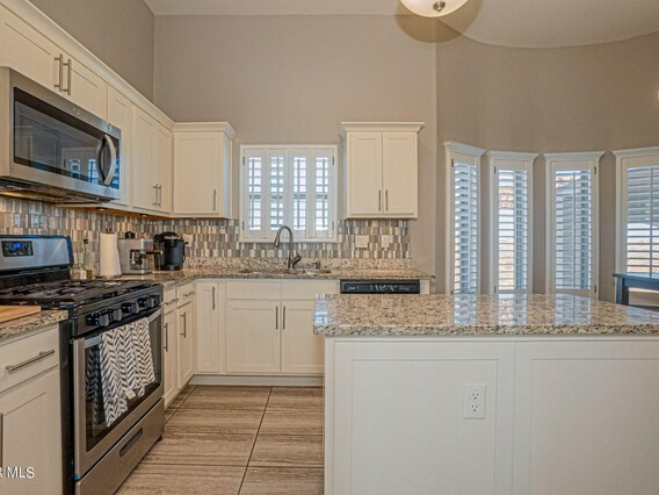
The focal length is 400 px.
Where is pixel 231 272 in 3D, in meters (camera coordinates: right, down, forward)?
(-0.86, 0.22, 3.53)

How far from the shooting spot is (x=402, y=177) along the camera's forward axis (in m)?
3.58

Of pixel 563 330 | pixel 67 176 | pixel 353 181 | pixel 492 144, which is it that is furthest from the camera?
pixel 492 144

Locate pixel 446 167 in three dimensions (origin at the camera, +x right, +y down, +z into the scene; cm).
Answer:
(118, -81, 410)

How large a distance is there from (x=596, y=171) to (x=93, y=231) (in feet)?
17.1

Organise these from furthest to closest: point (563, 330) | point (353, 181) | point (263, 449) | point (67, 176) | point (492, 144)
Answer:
point (492, 144) > point (353, 181) > point (263, 449) > point (67, 176) > point (563, 330)

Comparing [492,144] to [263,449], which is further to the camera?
[492,144]

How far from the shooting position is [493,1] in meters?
3.73

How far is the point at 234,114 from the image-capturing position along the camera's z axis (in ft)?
13.0

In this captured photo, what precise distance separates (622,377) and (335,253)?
2756 mm

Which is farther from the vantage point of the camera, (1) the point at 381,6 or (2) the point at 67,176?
(1) the point at 381,6

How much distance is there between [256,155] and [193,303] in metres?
1.59

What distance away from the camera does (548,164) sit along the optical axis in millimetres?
4761

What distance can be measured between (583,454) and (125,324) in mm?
1983

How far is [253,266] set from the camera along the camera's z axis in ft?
13.0

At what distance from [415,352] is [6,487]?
1.41 meters

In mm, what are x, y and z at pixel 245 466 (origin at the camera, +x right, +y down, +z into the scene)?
(-460, 1195, 2194)

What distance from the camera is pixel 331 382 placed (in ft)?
4.56

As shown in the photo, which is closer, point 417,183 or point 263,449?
point 263,449

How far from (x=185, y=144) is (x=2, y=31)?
1.94m

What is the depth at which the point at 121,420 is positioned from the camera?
1908 millimetres

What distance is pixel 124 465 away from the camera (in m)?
1.98

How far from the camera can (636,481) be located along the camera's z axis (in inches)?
55.6
